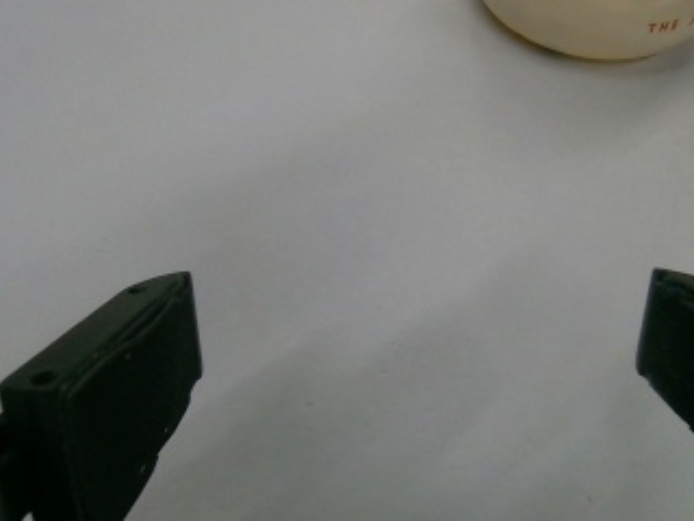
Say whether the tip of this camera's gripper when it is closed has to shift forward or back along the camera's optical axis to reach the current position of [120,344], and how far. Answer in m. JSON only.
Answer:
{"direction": "back", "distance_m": 0.046}

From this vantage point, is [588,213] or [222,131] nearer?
[588,213]

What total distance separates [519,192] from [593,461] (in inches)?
3.33

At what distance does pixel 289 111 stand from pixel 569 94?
0.108 m

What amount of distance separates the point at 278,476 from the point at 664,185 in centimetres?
15.4

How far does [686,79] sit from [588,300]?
11.6cm

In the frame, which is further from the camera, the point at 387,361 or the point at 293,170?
the point at 293,170

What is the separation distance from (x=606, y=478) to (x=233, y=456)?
0.306 feet

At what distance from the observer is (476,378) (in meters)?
0.126

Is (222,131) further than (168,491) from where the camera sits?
Yes

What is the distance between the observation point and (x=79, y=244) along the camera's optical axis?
0.151 m

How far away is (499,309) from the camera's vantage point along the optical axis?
0.136 meters

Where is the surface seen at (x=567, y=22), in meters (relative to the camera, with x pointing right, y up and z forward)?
(0.081, 0.088, 0.169)

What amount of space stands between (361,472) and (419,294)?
0.052 metres

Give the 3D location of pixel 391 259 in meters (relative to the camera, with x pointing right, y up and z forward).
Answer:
(0.014, 0.000, 0.145)

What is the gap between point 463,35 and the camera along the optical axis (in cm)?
19.6

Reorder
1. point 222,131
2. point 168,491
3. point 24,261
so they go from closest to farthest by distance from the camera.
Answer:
point 168,491, point 24,261, point 222,131

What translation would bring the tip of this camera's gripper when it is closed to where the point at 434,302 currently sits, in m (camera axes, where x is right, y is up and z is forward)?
(0.011, -0.005, 0.025)

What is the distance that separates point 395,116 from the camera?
0.174 metres

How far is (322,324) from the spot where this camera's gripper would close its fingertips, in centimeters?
3.3

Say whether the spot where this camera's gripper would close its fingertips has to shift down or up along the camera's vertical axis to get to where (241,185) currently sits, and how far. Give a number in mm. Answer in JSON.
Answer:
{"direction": "up", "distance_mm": 33}

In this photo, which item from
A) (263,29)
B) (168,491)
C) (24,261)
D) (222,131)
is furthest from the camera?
(263,29)

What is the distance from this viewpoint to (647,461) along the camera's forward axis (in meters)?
0.115

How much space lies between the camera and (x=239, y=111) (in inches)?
6.98

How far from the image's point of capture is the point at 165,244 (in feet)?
0.492

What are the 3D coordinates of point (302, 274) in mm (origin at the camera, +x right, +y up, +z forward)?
(-13, -4, 143)

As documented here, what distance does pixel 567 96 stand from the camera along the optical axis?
0.178 m
